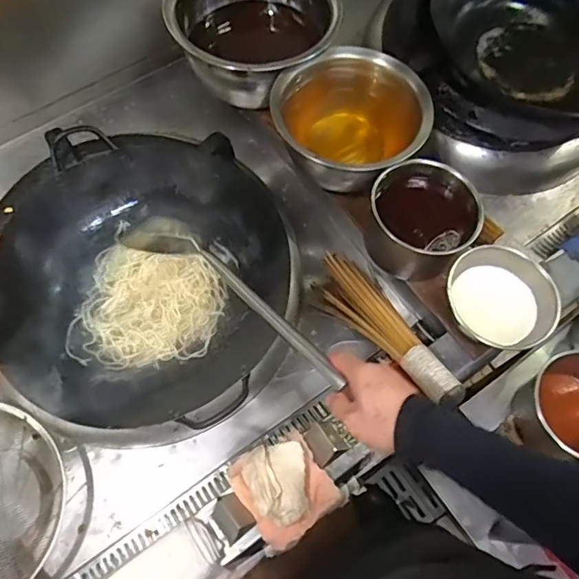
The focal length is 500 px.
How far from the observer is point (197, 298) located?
2.553ft

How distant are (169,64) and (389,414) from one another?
93.6cm

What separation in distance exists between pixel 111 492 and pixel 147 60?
0.874 metres

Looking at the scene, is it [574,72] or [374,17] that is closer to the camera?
[574,72]

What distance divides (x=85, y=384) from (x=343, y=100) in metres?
0.640

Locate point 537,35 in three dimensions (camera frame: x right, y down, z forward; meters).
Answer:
(0.501, -0.513, 1.000)

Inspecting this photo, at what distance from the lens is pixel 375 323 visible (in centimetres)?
77.6

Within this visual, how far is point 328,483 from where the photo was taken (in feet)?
2.224

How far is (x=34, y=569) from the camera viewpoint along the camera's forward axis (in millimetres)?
668

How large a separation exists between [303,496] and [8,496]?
449 millimetres

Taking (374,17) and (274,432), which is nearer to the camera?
(274,432)

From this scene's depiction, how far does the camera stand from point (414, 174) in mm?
770

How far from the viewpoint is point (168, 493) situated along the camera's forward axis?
2.501ft

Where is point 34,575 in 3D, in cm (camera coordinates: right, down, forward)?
(-34.1, 38.3, 66.4)

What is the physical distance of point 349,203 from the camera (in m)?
0.865

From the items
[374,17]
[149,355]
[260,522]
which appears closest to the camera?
[260,522]

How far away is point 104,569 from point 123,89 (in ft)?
3.034

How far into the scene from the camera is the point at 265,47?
106.2 centimetres

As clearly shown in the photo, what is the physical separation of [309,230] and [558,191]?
1.660 ft

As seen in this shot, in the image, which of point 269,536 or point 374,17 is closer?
point 269,536

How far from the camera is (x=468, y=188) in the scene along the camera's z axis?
77.8 cm

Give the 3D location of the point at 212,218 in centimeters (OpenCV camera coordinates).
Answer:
(-12.4, -11.5, 80.3)

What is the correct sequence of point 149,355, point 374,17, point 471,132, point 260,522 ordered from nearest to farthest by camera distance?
point 260,522 → point 149,355 → point 471,132 → point 374,17
